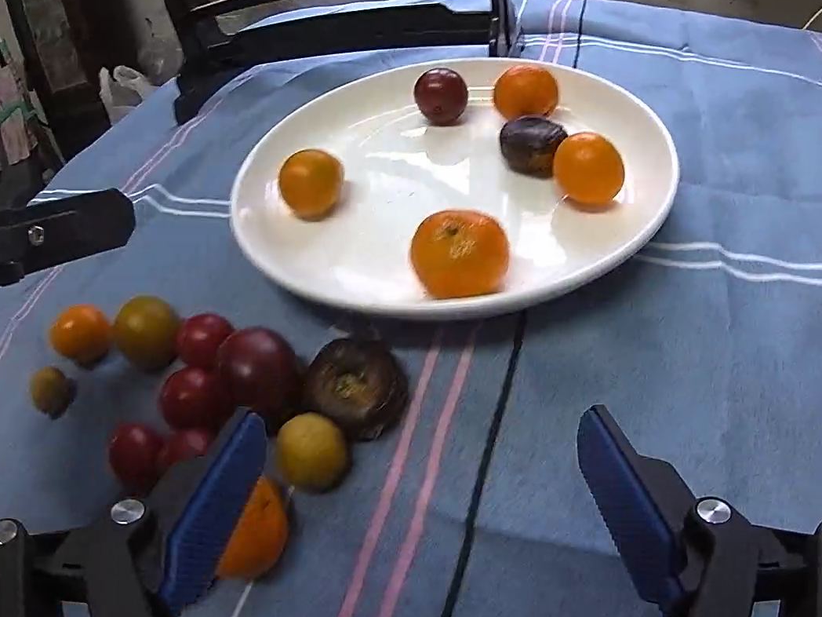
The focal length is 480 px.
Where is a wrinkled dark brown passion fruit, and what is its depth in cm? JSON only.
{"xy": [357, 383], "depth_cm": 18.4}
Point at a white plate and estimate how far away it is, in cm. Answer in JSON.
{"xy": [409, 170], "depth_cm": 29.9}
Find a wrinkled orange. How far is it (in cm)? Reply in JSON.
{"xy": [256, 542], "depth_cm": 13.6}
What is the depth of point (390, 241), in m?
0.255
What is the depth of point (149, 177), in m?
0.373
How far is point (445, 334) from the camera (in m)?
0.212
